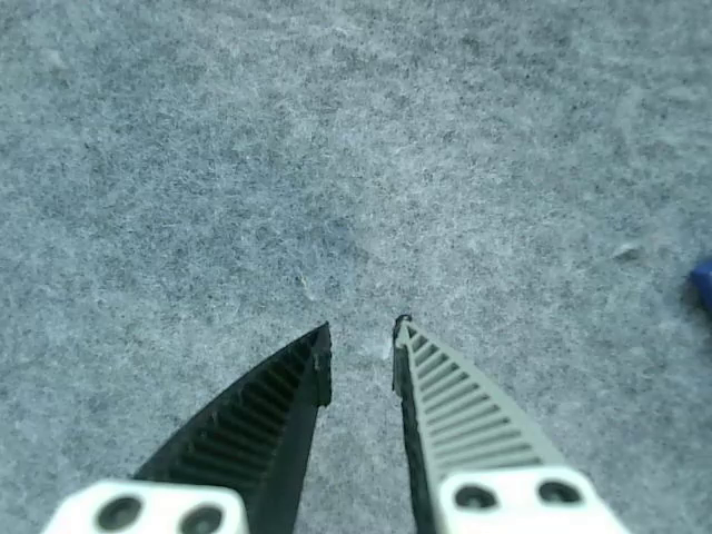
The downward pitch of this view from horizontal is 84°.
